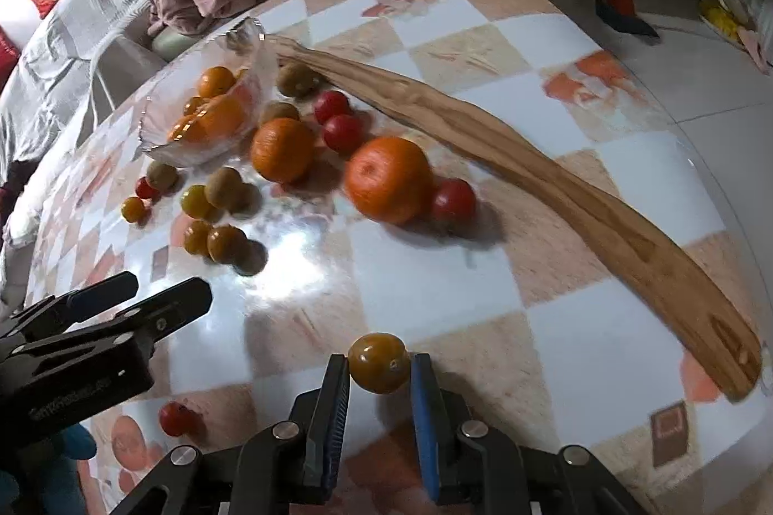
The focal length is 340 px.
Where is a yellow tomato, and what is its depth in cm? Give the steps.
Position in the image: (378, 361)
Endpoints: (373, 332), (385, 394)
Size in the image = sqrt((385 - 373)**2 + (394 - 332)**2) = 63 px
True size ~ 2.3 cm
Depth = focal length * true size / size in the image = 340 * 2.3 / 63 = 12.4 cm
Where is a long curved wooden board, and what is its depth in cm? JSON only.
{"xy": [551, 184], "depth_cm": 12.8}
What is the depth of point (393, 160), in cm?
13.2
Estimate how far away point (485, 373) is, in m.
0.127
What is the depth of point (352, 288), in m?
0.156
